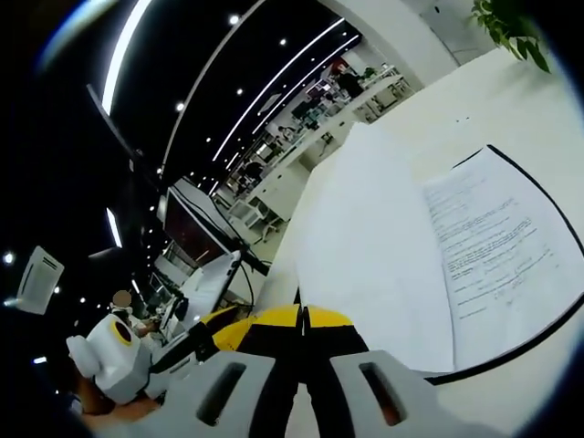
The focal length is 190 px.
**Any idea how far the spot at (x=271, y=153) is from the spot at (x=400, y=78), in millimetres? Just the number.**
4234

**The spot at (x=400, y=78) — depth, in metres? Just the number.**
1.461

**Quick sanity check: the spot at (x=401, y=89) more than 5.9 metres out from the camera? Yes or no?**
no

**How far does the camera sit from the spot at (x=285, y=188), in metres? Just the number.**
2.681

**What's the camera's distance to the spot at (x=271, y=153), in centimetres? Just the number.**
521.6

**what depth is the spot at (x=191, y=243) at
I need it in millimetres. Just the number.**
543

